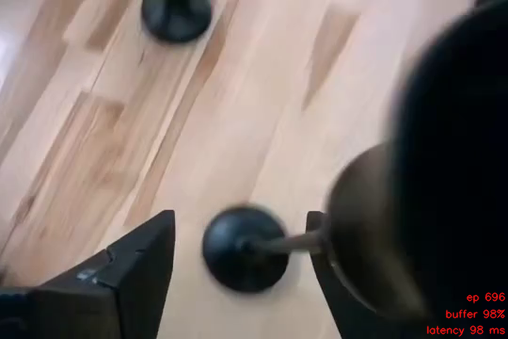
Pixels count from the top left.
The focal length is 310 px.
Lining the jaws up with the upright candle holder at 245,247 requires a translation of 0.6 inches right and 3.4 inches down.
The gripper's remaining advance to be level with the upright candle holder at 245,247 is 4.5 inches.
